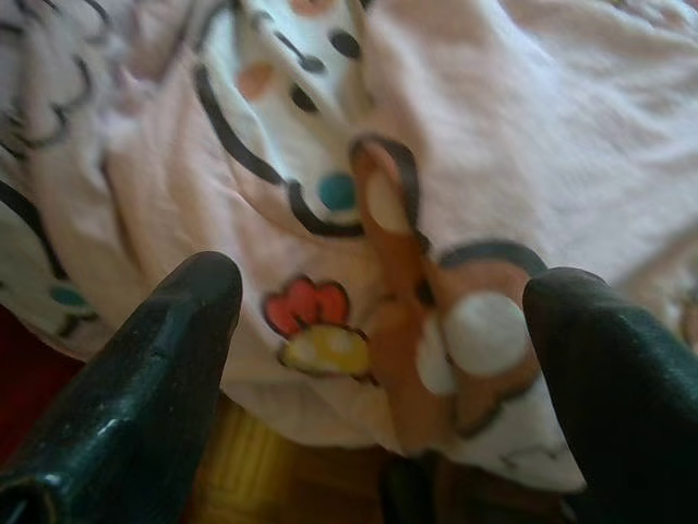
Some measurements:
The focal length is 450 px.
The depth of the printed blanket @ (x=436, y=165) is 200mm.
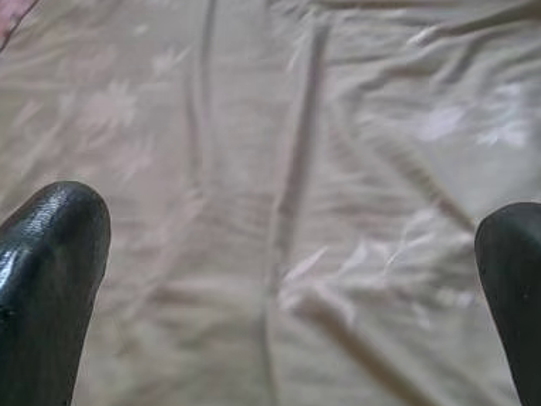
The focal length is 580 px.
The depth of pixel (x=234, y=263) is 486mm.
